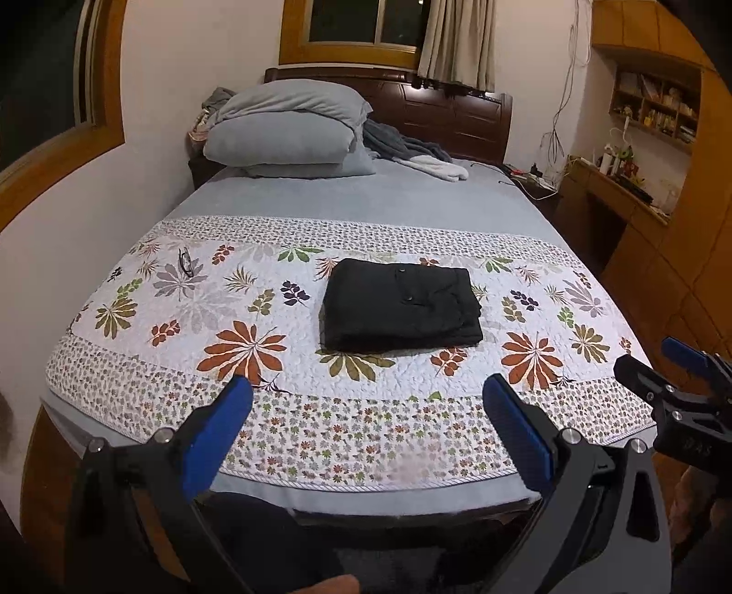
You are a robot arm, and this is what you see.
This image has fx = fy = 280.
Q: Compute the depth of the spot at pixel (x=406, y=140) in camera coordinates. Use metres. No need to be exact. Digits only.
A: 1.5
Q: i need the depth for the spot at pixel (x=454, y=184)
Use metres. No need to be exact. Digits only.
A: 1.3
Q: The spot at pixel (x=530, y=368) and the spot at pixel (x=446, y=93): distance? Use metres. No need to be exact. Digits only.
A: 1.9
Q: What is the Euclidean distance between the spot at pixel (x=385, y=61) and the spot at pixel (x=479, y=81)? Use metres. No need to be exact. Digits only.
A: 0.7
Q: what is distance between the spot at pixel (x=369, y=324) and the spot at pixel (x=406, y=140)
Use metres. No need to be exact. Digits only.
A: 1.4
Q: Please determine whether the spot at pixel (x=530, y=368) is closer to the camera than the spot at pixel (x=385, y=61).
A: yes
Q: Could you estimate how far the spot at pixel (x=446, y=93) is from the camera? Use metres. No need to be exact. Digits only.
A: 1.5
